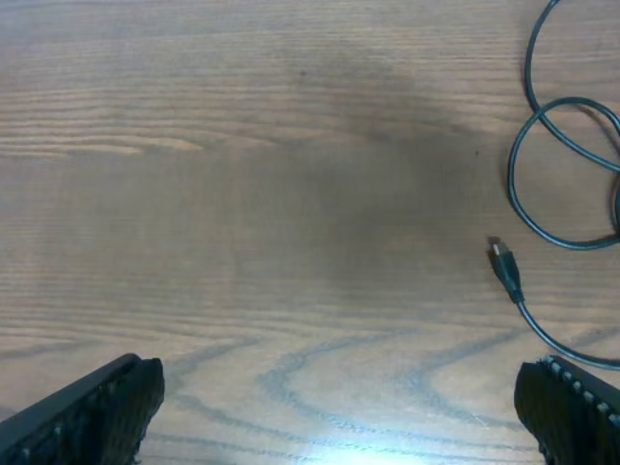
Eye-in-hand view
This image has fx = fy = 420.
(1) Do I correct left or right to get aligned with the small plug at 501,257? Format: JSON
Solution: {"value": "right"}
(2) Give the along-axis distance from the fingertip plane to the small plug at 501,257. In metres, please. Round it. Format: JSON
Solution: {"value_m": 0.24}
